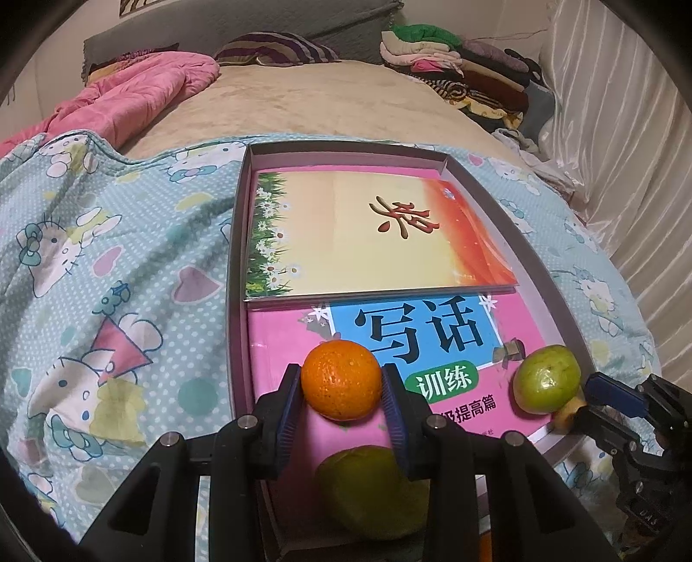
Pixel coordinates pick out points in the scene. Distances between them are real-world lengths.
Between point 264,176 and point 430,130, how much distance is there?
0.368 meters

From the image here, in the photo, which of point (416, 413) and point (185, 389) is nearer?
point (416, 413)

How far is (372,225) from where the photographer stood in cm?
19.2

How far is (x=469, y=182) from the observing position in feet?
0.793

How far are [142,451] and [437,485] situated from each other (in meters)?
0.135

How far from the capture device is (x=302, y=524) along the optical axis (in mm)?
90

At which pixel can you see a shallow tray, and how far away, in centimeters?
[237,242], 14.9 centimeters

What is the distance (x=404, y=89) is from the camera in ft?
2.159

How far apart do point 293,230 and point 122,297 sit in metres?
0.125

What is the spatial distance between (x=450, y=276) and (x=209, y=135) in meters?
0.358

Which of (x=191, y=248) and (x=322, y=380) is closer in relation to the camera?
(x=322, y=380)

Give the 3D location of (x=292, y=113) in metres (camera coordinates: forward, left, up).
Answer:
(0.359, 0.086, 0.320)

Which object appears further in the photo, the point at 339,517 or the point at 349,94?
the point at 349,94

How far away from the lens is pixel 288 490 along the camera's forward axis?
9.9 cm

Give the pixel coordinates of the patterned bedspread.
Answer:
[108,268]

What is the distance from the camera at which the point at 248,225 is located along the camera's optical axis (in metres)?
0.177

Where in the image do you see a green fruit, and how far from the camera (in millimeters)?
[372, 493], 76 millimeters

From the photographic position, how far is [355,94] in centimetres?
49.8

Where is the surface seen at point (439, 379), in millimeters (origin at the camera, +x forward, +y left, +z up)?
(142, -55, -45)

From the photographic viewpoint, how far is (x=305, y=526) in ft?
0.295
